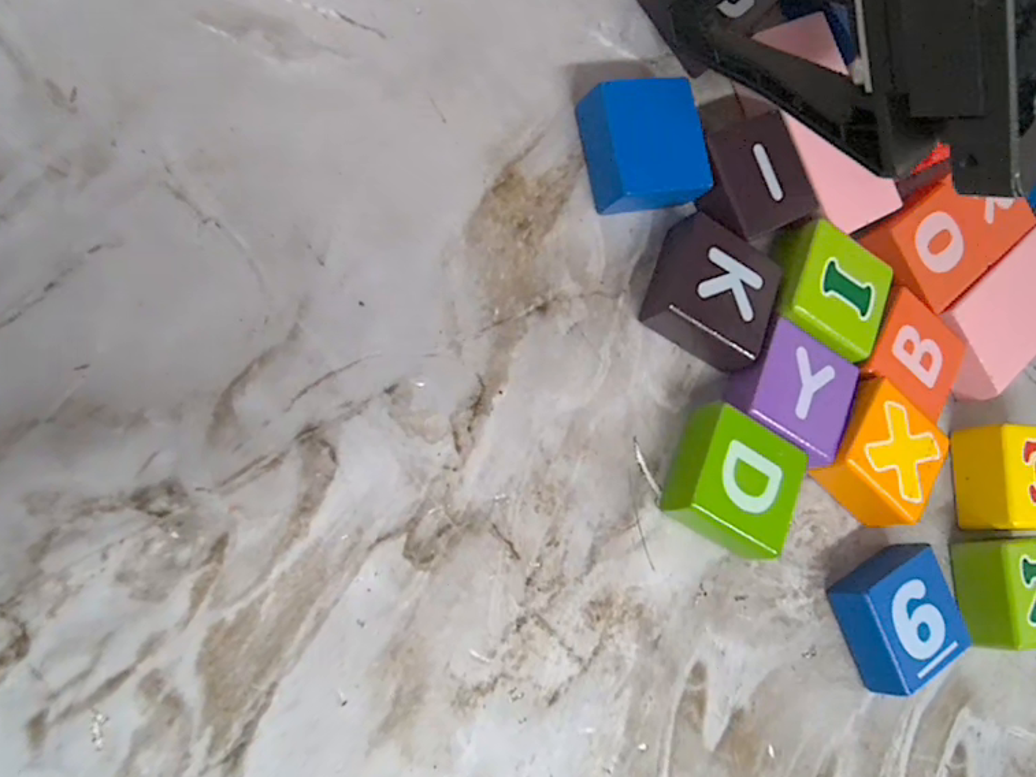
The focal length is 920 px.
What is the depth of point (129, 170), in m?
0.206
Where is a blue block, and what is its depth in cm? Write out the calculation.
Pixel: (888, 602)
Edges: (849, 642), (954, 598)
Size in pixels = sqrt((954 - 849)**2 + (642 - 598)**2) = 114 px
Actual size ~ 3.2 cm
Depth = focal length * actual size / size in pixels = 920 * 3.2 / 114 = 25.8 cm
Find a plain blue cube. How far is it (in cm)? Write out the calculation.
Pixel: (642, 123)
Edges: (630, 79), (657, 208)
Size in pixels = sqrt((657 - 630)**2 + (208 - 79)**2) = 132 px
Actual size ~ 3.2 cm
Depth = focal length * actual size / size in pixels = 920 * 3.2 / 132 = 22.3 cm
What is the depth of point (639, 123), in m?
0.239
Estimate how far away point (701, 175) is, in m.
0.244
